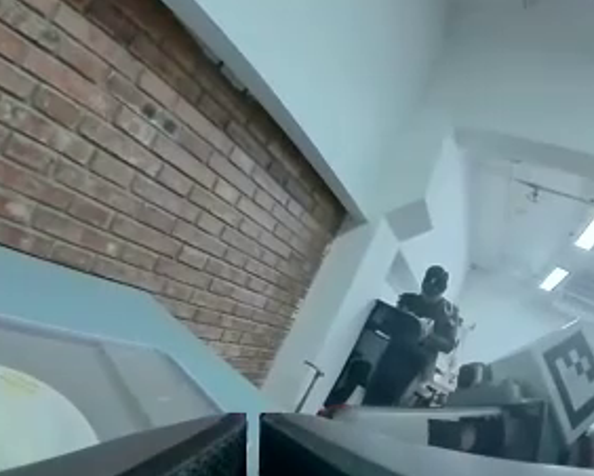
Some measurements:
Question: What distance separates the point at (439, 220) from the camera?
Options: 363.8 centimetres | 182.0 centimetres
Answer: 182.0 centimetres

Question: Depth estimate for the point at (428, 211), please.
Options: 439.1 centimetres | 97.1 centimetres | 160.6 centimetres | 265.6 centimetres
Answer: 160.6 centimetres

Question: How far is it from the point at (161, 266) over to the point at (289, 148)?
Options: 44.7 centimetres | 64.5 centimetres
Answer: 64.5 centimetres

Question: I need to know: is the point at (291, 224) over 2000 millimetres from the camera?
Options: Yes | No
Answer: No

